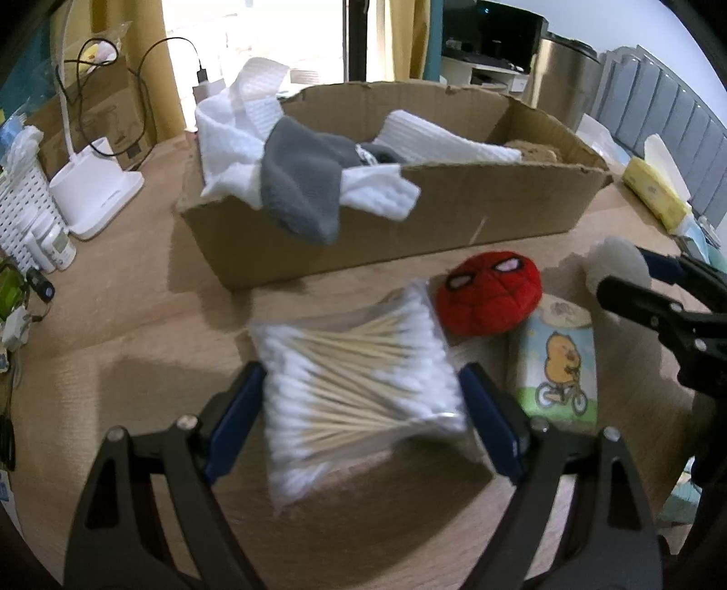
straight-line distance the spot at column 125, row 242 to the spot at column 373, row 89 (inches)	9.4
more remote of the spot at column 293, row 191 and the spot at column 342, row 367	spot at column 342, row 367
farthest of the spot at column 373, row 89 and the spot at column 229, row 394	spot at column 373, row 89
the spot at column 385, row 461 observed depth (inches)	3.9
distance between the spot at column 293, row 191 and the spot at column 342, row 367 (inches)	2.6
